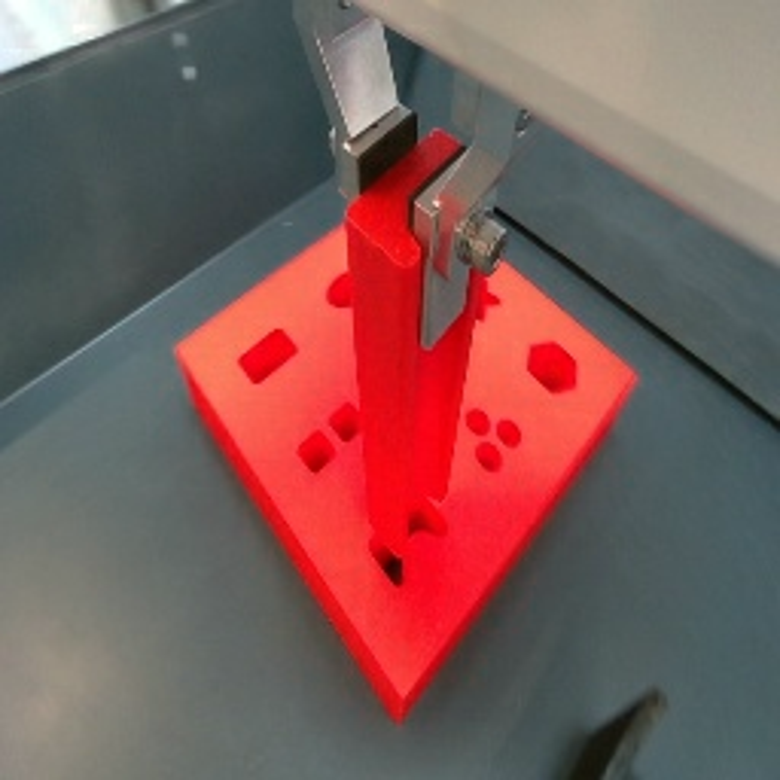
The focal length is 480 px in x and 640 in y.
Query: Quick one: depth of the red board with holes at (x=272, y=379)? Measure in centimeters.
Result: 31.4
